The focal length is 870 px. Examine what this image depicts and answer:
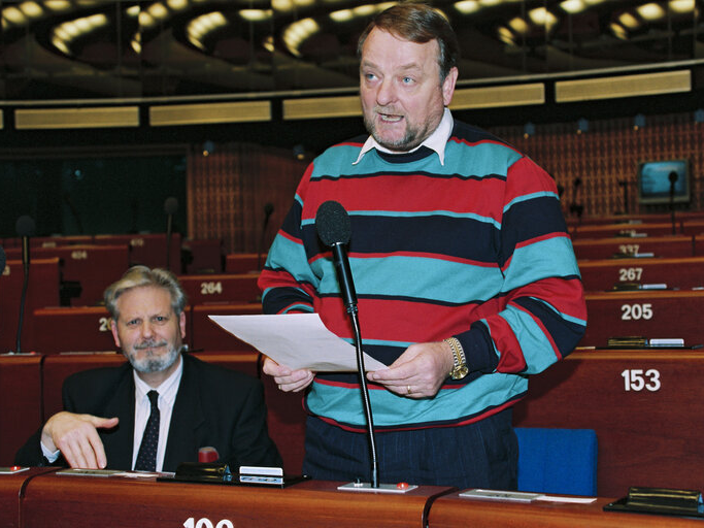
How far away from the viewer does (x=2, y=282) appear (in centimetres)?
607

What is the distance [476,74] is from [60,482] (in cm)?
1343

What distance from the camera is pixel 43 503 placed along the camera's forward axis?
148cm

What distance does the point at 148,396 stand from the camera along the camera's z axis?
2870mm

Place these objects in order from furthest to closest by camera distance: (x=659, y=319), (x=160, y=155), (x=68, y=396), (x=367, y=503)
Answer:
(x=160, y=155) > (x=659, y=319) > (x=68, y=396) > (x=367, y=503)

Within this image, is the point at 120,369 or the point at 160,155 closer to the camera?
the point at 120,369

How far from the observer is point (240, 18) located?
15.3 m

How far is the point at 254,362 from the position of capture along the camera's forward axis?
3285 mm

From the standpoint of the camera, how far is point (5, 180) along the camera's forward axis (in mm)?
16383

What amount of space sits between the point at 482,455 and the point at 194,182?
15.0 metres

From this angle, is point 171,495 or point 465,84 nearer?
point 171,495

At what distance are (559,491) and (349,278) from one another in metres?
0.93

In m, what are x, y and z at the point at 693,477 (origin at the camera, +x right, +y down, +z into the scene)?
(1.05, 0.66, 2.66)

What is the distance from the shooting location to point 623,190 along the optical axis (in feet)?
51.1

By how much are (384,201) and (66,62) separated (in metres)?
14.9

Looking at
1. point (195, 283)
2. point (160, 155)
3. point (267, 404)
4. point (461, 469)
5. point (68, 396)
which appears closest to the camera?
point (461, 469)

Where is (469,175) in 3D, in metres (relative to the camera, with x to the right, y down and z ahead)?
(0.23, -0.17, 1.69)

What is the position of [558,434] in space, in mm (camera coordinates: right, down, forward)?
(485, 401, 2040)

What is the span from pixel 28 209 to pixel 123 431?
14882 millimetres

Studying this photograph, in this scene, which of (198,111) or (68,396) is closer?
(68,396)

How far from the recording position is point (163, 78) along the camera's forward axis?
15.1 metres

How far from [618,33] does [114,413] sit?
41.7 feet

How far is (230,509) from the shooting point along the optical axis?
135 centimetres
